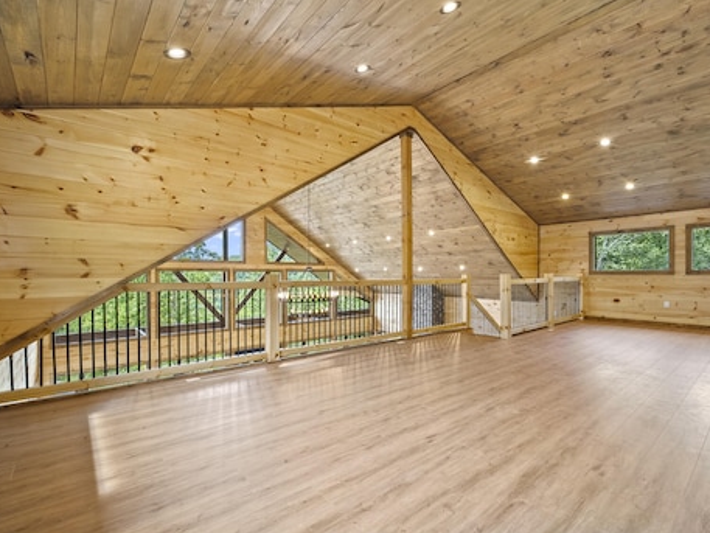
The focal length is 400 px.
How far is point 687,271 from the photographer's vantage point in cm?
679

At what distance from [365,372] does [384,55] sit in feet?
10.2

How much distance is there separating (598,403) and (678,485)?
50.0 inches

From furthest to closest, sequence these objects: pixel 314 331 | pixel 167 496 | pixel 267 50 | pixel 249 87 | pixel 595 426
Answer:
pixel 314 331 → pixel 249 87 → pixel 267 50 → pixel 595 426 → pixel 167 496

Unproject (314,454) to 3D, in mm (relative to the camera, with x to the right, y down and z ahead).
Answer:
(-221, 1092, 2330)

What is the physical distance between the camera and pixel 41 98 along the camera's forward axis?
3138 millimetres

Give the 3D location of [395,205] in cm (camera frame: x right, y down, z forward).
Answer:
(91, -130, 846)

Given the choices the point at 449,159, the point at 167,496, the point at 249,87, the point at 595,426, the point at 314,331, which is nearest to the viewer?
the point at 167,496

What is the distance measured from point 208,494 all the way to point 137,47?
2.72 m

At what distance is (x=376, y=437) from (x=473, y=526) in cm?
98

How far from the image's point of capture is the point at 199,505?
1.87 metres

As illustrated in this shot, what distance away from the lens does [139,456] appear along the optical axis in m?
2.40

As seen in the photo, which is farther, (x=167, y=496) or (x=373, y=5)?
(x=373, y=5)

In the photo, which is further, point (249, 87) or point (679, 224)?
point (679, 224)

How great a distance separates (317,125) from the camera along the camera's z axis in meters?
4.76

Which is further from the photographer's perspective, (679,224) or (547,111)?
(679,224)

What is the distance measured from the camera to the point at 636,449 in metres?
2.23

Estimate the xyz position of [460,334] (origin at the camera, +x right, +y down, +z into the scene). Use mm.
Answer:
(1728, 1097, 6258)

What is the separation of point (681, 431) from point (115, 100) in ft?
16.1

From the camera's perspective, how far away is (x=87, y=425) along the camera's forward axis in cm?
291

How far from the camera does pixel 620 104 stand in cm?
478

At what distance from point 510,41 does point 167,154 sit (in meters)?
3.44

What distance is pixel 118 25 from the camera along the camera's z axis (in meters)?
2.43
